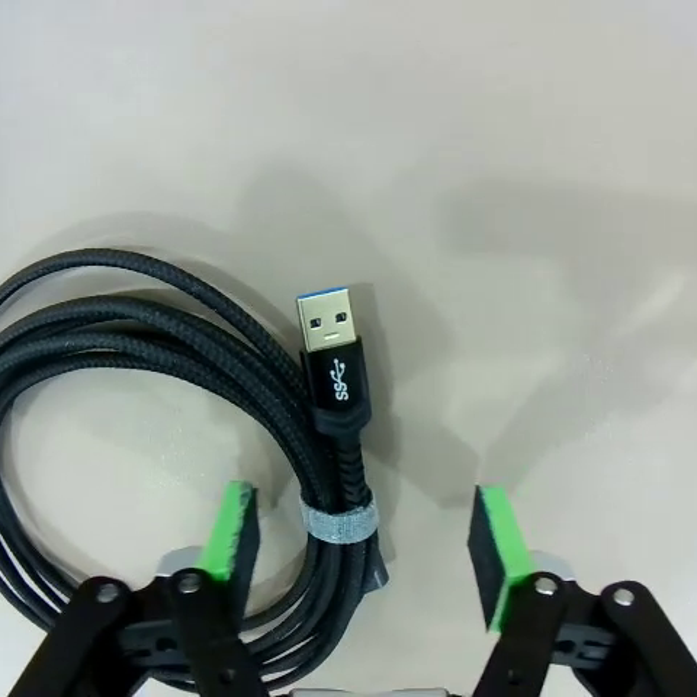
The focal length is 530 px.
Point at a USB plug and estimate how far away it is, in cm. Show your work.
Pixel: (333, 341)
Edges: (319, 292), (350, 439)
Size in the image = sqrt((350 - 319)**2 + (439 - 292)**2) = 150 px
True size ~ 3.5 cm
Depth = focal length * true size / size in the image = 530 * 3.5 / 150 = 12.4 cm
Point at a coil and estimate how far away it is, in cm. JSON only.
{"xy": [193, 327], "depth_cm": 11.8}
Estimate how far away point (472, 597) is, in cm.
17.4
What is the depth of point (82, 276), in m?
0.126
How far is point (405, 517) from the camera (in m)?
0.158
